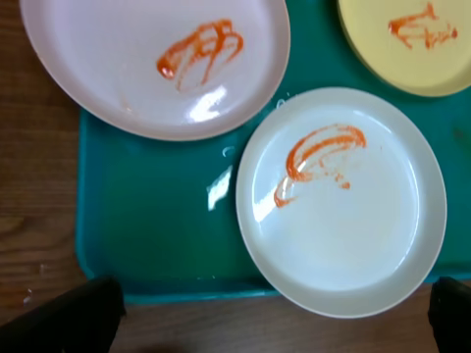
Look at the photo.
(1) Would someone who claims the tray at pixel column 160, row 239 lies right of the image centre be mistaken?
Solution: yes
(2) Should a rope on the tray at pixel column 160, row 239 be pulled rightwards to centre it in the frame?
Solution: yes
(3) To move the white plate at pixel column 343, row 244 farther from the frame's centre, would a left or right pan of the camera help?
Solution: left
